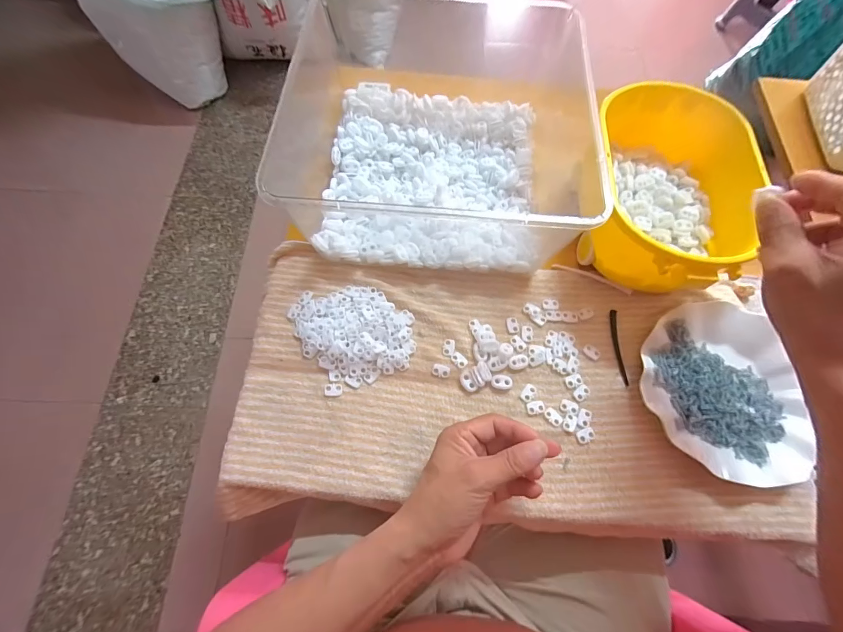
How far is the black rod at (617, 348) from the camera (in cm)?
41.0
